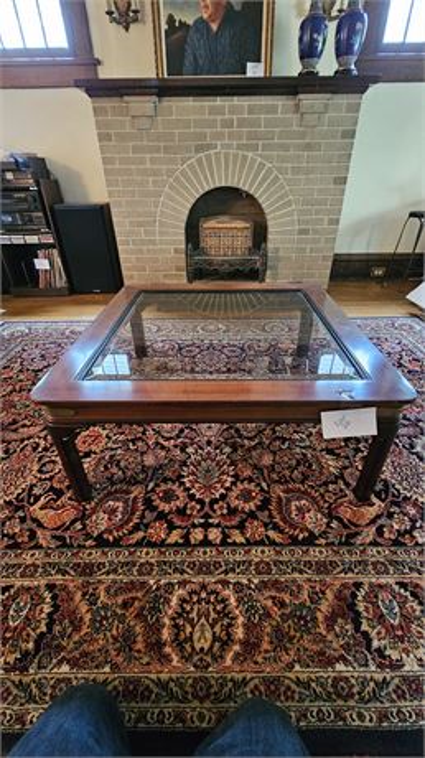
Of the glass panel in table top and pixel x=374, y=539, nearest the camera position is pixel x=374, y=539.
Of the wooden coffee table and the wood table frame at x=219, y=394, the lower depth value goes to the wood table frame.
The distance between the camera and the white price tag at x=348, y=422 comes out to 0.98 metres.
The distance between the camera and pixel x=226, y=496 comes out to 1.21 metres.
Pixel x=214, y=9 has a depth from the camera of 2.04 metres.
